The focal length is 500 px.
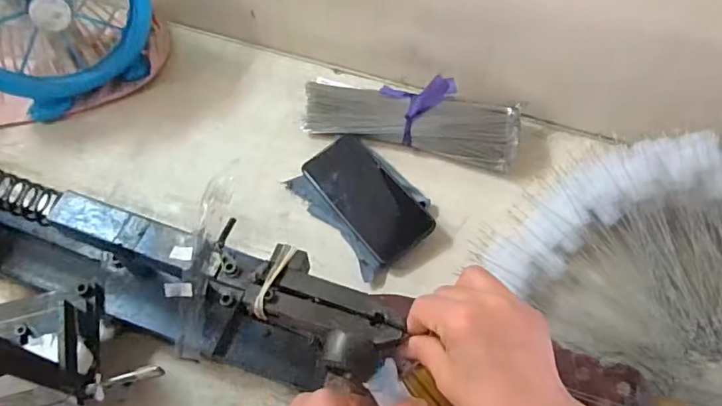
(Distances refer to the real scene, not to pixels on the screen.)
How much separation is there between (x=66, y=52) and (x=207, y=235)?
47.6cm

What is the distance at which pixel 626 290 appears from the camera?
53.0 cm

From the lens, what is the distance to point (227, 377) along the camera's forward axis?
49.1cm

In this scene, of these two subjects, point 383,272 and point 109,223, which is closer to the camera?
point 109,223

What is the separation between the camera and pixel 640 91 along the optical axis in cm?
57.7

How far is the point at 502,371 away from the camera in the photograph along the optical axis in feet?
0.955

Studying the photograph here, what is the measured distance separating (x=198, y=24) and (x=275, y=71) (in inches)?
5.55

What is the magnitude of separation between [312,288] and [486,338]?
170 mm

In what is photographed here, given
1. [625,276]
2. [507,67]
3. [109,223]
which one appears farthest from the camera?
[507,67]

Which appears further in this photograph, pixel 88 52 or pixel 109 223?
pixel 88 52

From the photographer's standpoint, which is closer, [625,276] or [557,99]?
[625,276]

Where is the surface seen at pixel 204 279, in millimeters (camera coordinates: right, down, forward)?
(-118, 58, 380)

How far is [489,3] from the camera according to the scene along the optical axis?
54.7cm

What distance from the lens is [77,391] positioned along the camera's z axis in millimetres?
406

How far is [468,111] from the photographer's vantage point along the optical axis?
1.937 ft

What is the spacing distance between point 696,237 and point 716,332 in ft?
0.315

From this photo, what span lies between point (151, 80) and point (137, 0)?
100mm

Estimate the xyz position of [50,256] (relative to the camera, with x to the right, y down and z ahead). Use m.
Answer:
(-0.316, 0.054, 0.512)

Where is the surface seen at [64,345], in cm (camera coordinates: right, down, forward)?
(-23.1, 11.1, 39.2)

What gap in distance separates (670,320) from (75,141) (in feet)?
2.344

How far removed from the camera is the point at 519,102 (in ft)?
2.042

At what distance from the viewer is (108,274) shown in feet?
1.606

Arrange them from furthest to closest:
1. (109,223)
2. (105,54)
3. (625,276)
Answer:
(105,54), (625,276), (109,223)
